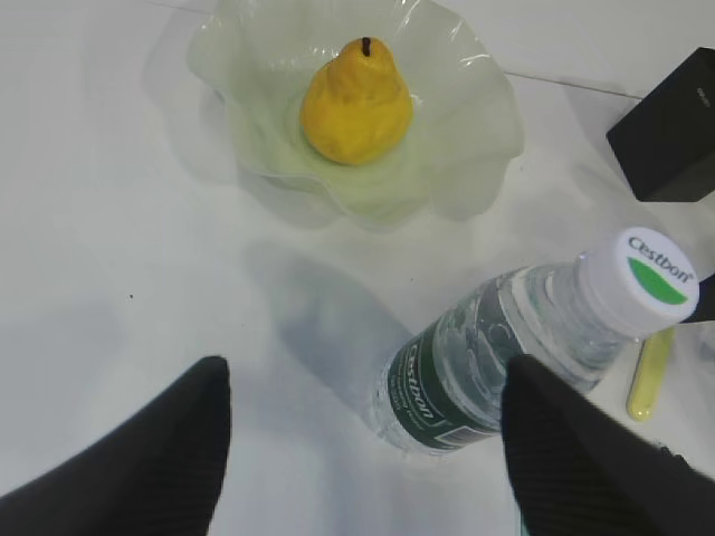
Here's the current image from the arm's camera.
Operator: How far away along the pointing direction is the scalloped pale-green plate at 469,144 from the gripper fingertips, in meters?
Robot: About 0.300 m, forward only.
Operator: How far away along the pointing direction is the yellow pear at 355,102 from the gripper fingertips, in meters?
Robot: About 0.238 m, forward only.
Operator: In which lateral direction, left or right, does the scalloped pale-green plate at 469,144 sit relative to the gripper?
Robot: Confirmed: right.
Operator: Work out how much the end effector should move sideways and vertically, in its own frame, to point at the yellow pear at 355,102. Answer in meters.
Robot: You'd move 0.005 m left and 0.038 m up.
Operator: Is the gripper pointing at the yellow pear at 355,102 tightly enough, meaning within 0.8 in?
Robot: No.
